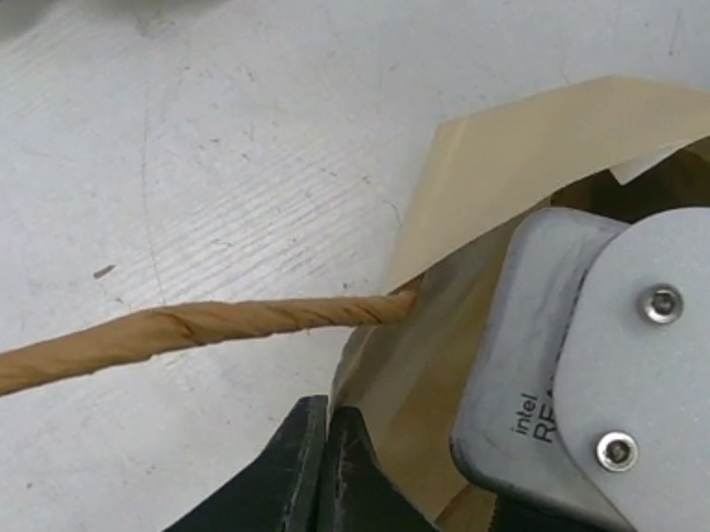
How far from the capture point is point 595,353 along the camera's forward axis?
3.93 inches

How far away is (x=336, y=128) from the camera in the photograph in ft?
1.280

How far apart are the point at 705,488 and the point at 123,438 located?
1.139 feet

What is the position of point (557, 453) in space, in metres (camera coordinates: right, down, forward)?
(0.029, 0.027, 0.102)

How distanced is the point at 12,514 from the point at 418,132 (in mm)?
301

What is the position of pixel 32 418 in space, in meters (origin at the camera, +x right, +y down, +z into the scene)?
(-0.174, 0.082, 0.385)

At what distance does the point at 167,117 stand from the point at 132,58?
1.37 inches

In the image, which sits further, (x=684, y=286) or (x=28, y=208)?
(x=28, y=208)

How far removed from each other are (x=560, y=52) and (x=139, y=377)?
0.281 metres

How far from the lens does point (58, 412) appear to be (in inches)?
15.18

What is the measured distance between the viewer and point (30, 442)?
15.17 inches

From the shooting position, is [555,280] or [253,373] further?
[253,373]

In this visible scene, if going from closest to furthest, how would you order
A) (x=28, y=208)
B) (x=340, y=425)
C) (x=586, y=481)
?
(x=586, y=481) → (x=340, y=425) → (x=28, y=208)

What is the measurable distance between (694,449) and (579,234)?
3.6cm

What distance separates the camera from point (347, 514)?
0.282ft

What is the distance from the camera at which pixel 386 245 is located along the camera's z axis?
1.284ft

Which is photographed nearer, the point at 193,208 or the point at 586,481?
the point at 586,481

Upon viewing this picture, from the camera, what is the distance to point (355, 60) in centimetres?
39.0

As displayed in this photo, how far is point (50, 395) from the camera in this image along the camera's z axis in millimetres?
385

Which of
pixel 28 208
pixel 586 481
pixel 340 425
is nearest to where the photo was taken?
pixel 586 481

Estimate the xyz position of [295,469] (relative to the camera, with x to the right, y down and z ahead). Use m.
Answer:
(-0.009, 0.029, 0.103)

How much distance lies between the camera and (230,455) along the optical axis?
38.9 centimetres
